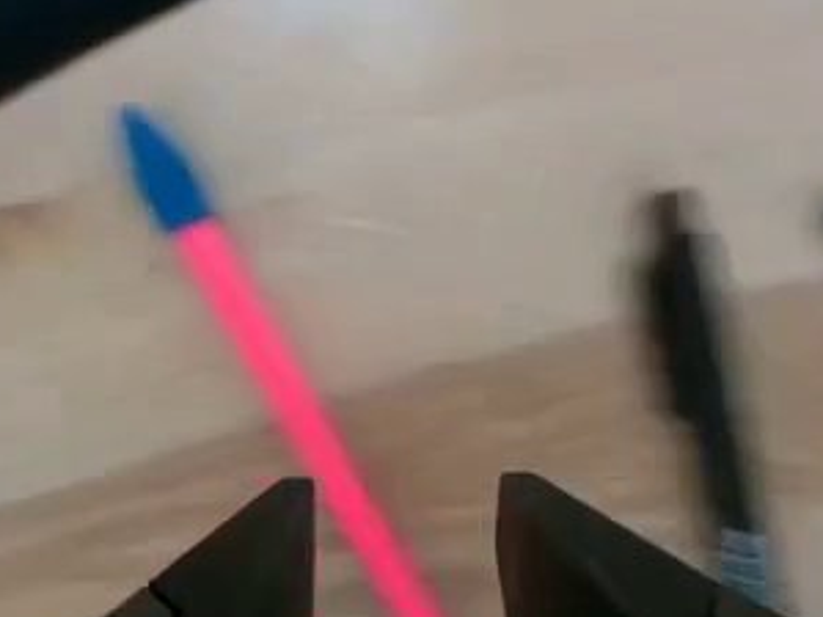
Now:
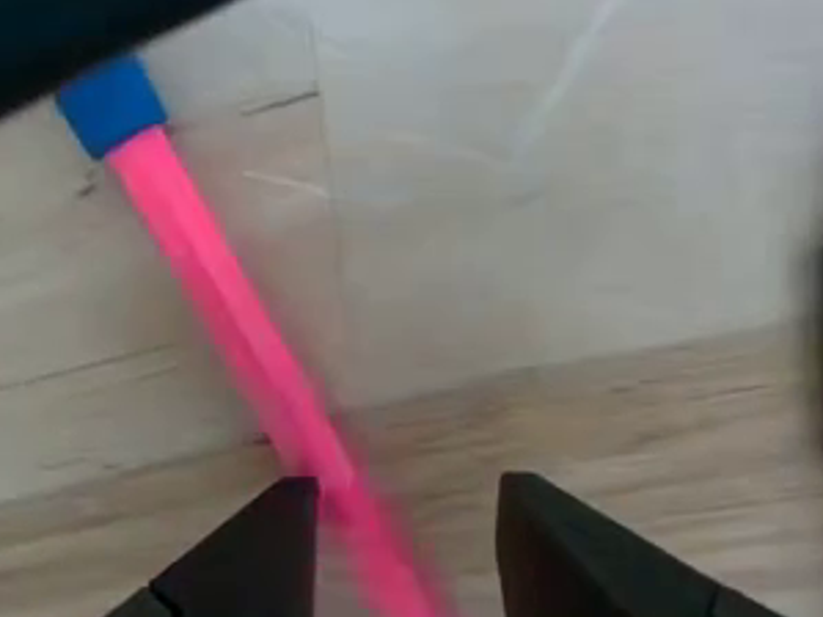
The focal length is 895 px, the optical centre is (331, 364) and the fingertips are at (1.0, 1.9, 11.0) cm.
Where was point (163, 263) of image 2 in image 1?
[211, 305]
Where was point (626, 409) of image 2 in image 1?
[521, 385]
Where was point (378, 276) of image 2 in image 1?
[348, 305]
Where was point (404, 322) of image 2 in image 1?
[367, 335]
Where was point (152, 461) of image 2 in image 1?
[203, 441]
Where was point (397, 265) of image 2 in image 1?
[359, 297]
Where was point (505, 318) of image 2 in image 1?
[432, 327]
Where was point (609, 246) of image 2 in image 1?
[494, 275]
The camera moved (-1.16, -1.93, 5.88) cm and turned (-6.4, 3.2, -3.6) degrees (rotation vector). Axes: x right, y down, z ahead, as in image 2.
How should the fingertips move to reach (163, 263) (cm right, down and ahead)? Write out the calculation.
Same point in image 1: (211, 305)
Lens distortion: small
With the camera's turn undone = (211, 305) rotated by (6.4, -3.2, 3.6) degrees = (165, 193)
Disparity in y = 193 − 263 = -70 px
Pixels from centre = 193 − 364 = -171 px
Depth = (focal length × move down − pixels from centre × move ahead) / disparity = (895 × (-1.93) − (-171) × 5.88) / (-70) = (-1727.35 − (-1005.48)) / (-70) = -721.87 / (-70) = 10.3 cm
Right of the camera = (x − centre x) × depth / focal length = (163 − 331) × 10.3 / 895 = -1.9 cm
Down from the camera = (y − centre y) × depth / focal length = (263 − 364) × 10.3 / 895 = -1.2 cm
Offset = (right, down, depth) − fingertips = (-1.9, -1.2, 10.3) − (1.0, 1.9, 11.0) = (-2.9, -3.1, -0.7) cm
Between the fingers? no
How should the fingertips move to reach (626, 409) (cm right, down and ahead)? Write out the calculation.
Same point in image 1: (521, 385)
Lens distortion: small
With the camera's turn undone = (521, 385) rotated by (6.4, -3.2, 3.6) degrees = (471, 295)
Disparity in x = 471 − 626 = -155 px
Pixels from centre = 471 − 331 = 140 px
Depth = (focal length × move right − pixels from centre × move ahead) / disparity = (895 × (-1.16) − 140 × 5.88) / (-155) = (-1038.2 − 823.2) / (-155) = -1861.4 / (-155) = 12.0 cm
Right of the camera = (x − centre x) × depth / focal length = (626 − 331) × 12.0 / 895 = 4.0 cm
Down from the camera = (y − centre y) × depth / focal length = (409 − 364) × 12.0 / 895 = 0.6 cm
Offset = (right, down, depth) − fingertips = (4.0, 0.6, 12.0) − (1.0, 1.9, 11.0) = (3.0, -1.3, 1.0) cm
Between the fingers? maybe
